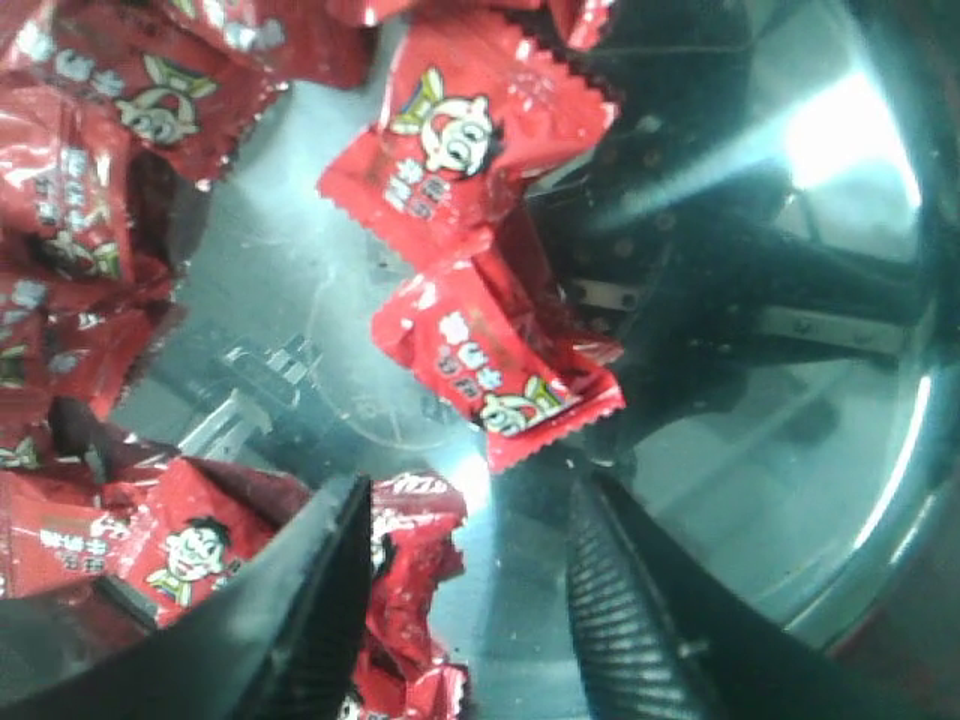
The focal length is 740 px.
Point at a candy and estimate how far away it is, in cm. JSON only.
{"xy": [485, 113], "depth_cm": 10.5}
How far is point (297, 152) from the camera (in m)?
0.128
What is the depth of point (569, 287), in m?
0.127
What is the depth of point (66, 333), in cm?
13.1
